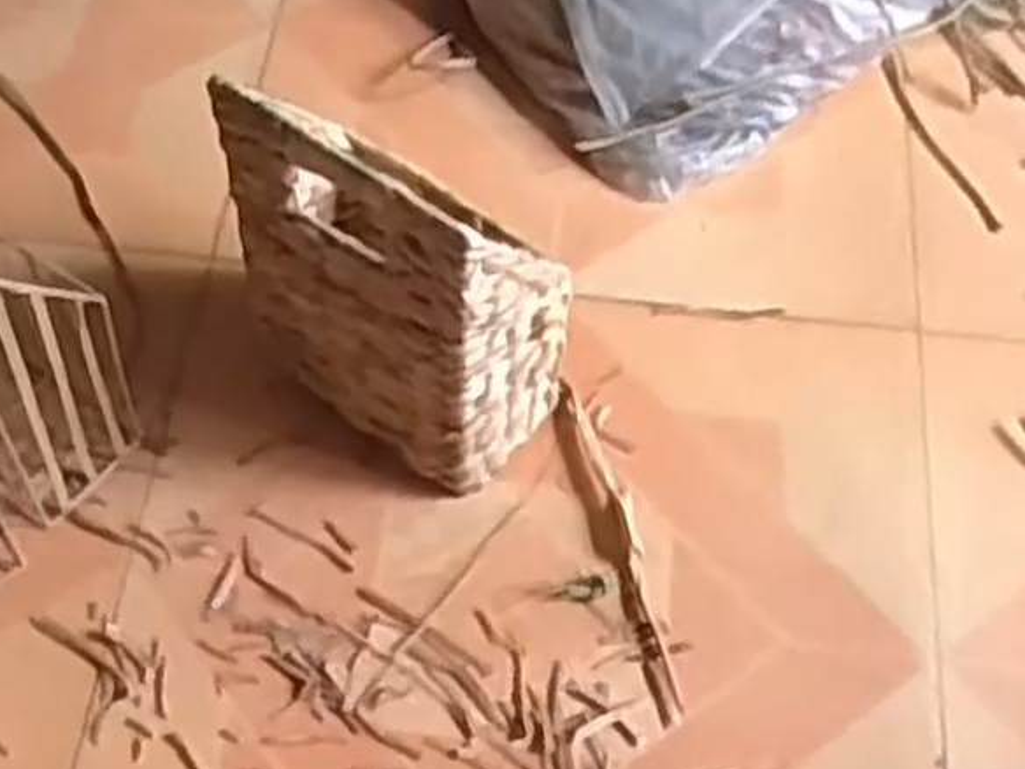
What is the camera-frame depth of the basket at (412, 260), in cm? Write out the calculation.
Opposite edges: (206, 92), (567, 332)
Real size across the line of sight ≈ 30.6 cm
Size in the image = √((567 − 206)² + (332 − 92)²) = 433 px
Focal length ≈ 1330 px
Depth = focal length × real size ÷ size in the image = 1330 × 30.6 ÷ 433 = 94.0 cm
